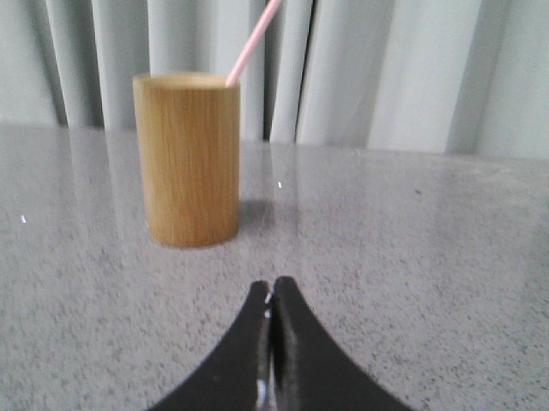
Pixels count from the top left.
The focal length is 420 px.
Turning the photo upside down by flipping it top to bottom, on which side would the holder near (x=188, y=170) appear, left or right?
left

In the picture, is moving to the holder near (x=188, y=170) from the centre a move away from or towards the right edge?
away from

